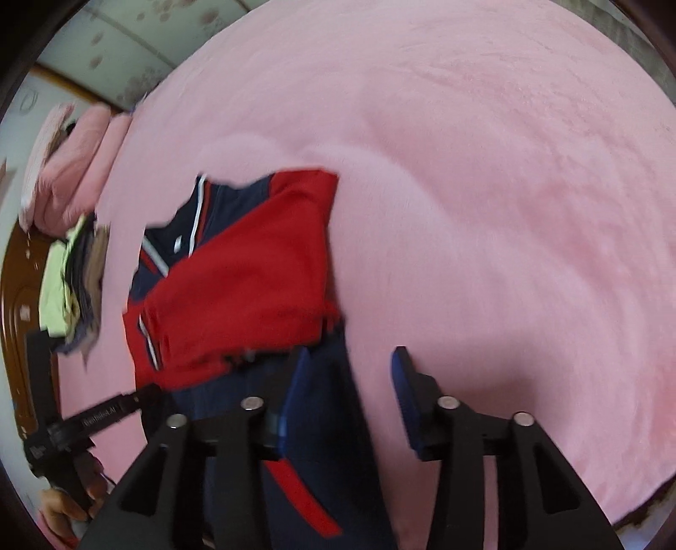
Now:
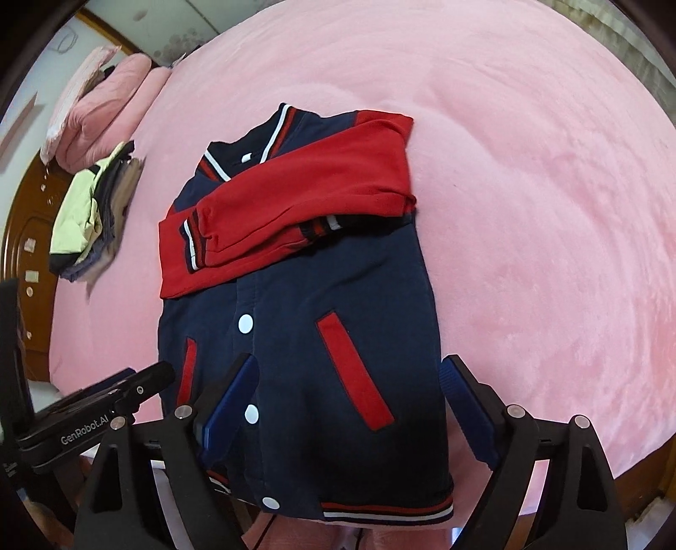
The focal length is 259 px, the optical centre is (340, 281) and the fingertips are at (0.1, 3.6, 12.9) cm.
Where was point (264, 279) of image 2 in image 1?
[210, 393]
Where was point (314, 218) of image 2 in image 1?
[234, 343]
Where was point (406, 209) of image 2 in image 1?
[325, 327]
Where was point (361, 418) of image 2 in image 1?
[313, 529]
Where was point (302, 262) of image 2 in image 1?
[237, 382]
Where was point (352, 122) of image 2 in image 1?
[266, 193]
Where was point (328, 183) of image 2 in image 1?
[245, 290]
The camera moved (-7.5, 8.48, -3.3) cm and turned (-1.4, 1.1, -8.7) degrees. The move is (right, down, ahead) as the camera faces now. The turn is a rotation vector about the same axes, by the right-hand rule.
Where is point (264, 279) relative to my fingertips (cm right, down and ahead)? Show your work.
In image 1: (210, 393)
Lens distortion: too large to triangulate
Depth ≈ 25.4 cm
Right of the camera ≈ -7.7 cm
Down from the camera ≈ -0.2 cm
From the fingertips = (right, down, depth) − fingertips = (-7.7, -0.2, 25.4) − (0.1, 3.6, 12.9) = (-7.8, -3.8, 12.5) cm
Between the fingers? no
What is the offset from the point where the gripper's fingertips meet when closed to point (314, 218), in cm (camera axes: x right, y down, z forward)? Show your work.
In image 1: (234, 343)
Lens distortion: small
Corrected for the turn = (234, 343) rotated by (1.4, -1.1, 8.7) degrees = (221, 320)
Parallax in y = 320 − 218 = 102 px
Pixels from centre = 320 − 281 = 39 px
Depth = (focal length × move down − pixels from centre × move ahead) ÷ parallax = (259 × 8.48 − 39 × (-3.3)) ÷ 102 = (2196.32 − (-128.7)) ÷ 102 = 2325.02 ÷ 102 = 22.8 cm
Right of the camera = (x − centre x) × depth ÷ focal length = (314 − 340) × 22.8 ÷ 259 = -2.3 cm
Down from the camera = (y − centre y) × depth ÷ focal length = (218 − 281) × 22.8 ÷ 259 = -5.5 cm
From the fingertips = (right, down, depth) − fingertips = (-2.3, -5.5, 22.8) − (0.1, 3.6, 12.9) = (-2.4, -9.1, 9.9) cm
Between the fingers? no
